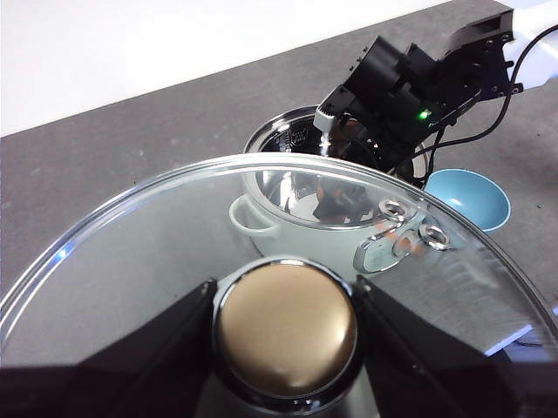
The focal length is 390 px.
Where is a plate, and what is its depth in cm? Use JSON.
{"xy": [471, 196], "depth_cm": 58.4}
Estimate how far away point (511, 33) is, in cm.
32.3
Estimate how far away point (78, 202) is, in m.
0.671
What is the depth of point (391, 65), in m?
0.363
